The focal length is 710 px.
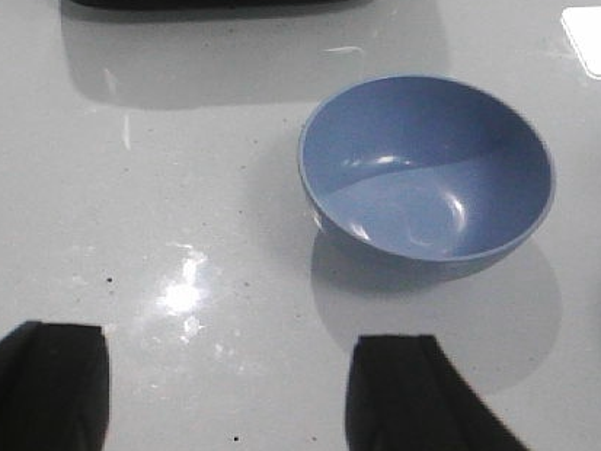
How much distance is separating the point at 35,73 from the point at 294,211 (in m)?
0.222

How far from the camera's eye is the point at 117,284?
39.8 cm

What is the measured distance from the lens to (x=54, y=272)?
1.315ft

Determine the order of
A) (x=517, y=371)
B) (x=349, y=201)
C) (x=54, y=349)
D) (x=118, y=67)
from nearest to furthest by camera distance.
(x=54, y=349) → (x=517, y=371) → (x=349, y=201) → (x=118, y=67)

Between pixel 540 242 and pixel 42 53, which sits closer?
pixel 540 242

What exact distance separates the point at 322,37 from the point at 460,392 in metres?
0.466

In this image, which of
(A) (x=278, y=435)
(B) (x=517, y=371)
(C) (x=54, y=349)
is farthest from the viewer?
(B) (x=517, y=371)

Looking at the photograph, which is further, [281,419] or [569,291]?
[569,291]

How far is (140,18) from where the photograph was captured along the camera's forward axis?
543 millimetres

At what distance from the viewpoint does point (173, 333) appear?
0.382 m

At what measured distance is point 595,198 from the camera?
0.454 m

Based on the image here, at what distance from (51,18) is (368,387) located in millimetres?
516

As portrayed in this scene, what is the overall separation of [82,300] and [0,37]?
25.0cm

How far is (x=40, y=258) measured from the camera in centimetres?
40.6

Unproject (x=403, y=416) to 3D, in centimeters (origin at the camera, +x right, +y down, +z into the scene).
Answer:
(1.3, 2.5, 9.4)

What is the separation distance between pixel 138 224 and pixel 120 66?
0.147m

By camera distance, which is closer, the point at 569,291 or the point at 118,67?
the point at 569,291

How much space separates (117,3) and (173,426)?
0.326m

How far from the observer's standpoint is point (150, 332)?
1.249ft

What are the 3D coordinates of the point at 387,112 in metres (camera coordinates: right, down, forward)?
(0.053, -0.069, 0.441)

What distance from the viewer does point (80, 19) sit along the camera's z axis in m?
0.539

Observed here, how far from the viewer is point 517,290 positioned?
41.1 cm

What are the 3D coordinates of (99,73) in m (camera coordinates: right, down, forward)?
(-0.144, -0.110, 0.503)
